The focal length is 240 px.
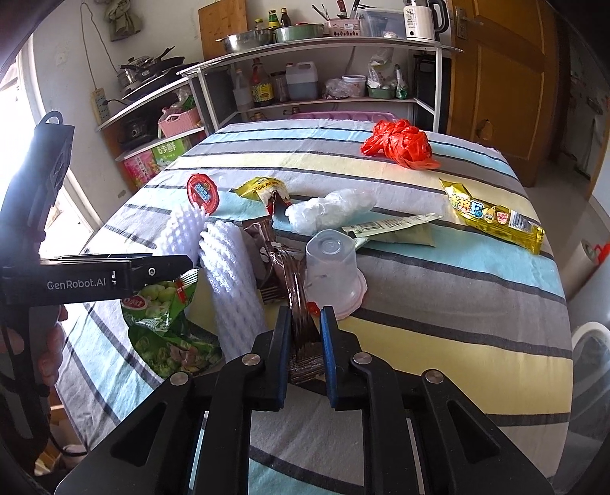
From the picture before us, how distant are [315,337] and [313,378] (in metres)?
0.03

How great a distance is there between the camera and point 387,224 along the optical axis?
17.1 cm

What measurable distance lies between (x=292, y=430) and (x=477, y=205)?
211mm

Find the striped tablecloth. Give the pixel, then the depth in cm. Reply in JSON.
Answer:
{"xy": [439, 304], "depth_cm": 13.3}

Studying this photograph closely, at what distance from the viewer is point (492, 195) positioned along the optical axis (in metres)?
0.20

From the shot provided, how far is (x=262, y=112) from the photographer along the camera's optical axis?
1.12m

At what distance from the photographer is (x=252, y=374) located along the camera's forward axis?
0.227ft

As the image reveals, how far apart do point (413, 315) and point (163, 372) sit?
15.9 centimetres

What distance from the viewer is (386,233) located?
170 millimetres

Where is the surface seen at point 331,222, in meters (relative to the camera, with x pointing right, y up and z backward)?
(0.021, 0.026, -0.178)

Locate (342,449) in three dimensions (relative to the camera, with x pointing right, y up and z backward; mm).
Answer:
(20, -98, -88)

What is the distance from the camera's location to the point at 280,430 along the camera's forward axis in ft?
0.32

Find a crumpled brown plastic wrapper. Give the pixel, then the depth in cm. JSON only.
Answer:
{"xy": [294, 297], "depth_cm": 12.1}

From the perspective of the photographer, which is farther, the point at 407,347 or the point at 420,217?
the point at 420,217

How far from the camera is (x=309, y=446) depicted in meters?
0.09

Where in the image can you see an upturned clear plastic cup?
(332, 270)

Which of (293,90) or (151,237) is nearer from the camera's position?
(151,237)

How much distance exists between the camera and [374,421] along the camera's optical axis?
1.94 inches

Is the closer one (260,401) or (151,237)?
(260,401)

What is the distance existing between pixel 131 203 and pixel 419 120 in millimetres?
1327
